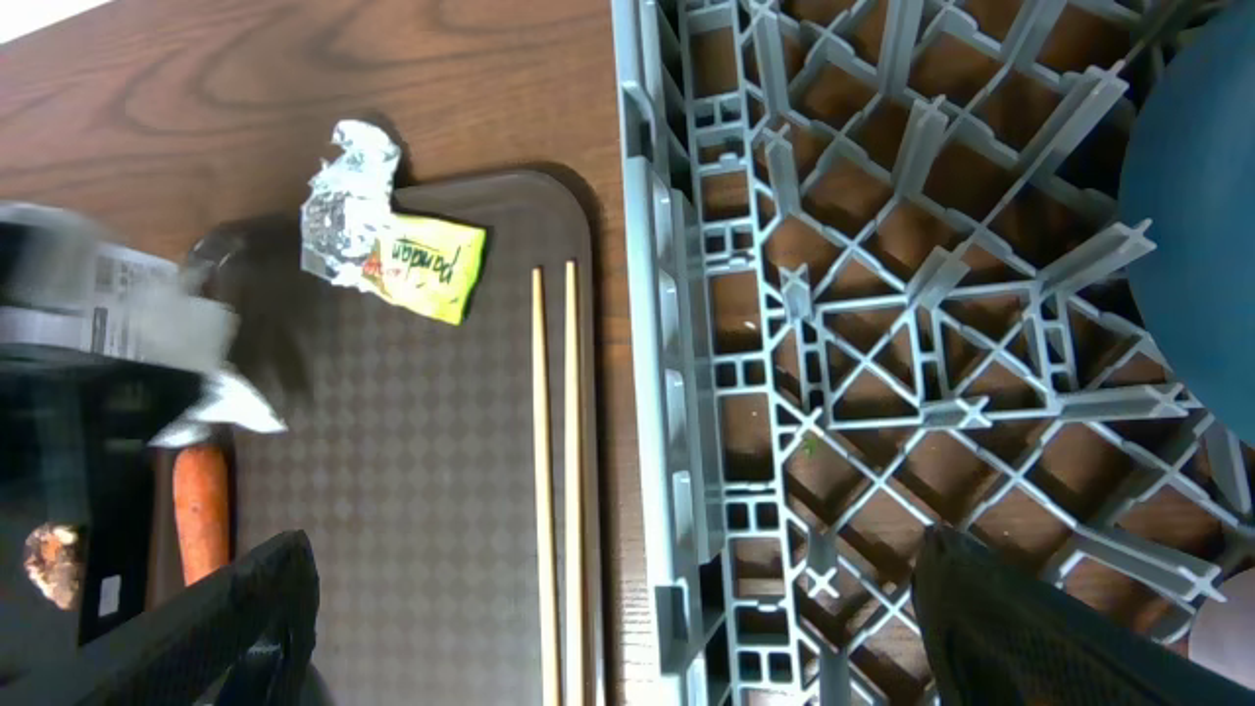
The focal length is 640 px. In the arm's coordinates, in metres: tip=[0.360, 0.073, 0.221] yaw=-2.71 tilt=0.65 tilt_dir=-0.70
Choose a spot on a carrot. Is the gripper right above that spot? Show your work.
Carrot: at (202, 512)
Going straight down, the gripper lands at: (764, 492)
Offset right in the picture ≈ -0.334 m
Offset up in the picture ≈ -0.021 m
Picture right, in the arm's axes = (cos(yaw), sin(yaw)) = (cos(-2.71), sin(-2.71)) = (-0.908, -0.418)
Picture up, in the arm's axes = (-sin(yaw), cos(yaw)) = (0.418, -0.908)
Move = offset right * picture right + offset up * picture up = -0.334 * (-0.908, -0.418) + (-0.021) * (0.418, -0.908) = (0.294, 0.159) m
New position = tip + move = (0.360, 0.073) + (0.294, 0.159) = (0.654, 0.232) m
Length of the move = sqrt(0.294^2 + 0.159^2) = 0.334 m
Lined up (within 0.02 m)? 0.334 >= 0.02, so no
